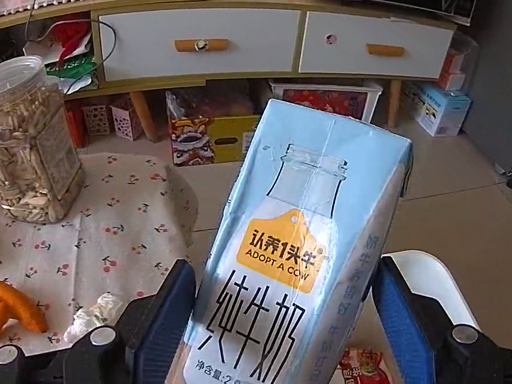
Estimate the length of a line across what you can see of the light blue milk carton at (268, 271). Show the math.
Real size ~ 4.8 cm
Edge pixels: (211, 250), (360, 305)
Apparent size = sqrt((360 - 211)**2 + (305 - 250)**2) = 159 px
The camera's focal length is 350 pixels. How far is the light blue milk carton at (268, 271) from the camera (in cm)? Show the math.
Depth = focal length * real size / apparent size = 350 * 4.8 / 159 = 10.6 cm
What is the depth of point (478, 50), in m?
1.013
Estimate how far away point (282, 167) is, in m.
0.109
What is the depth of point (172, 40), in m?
0.739
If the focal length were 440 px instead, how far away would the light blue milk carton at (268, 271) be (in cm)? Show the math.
Depth = focal length * real size / apparent size = 440 * 4.8 / 159 = 13.3 cm
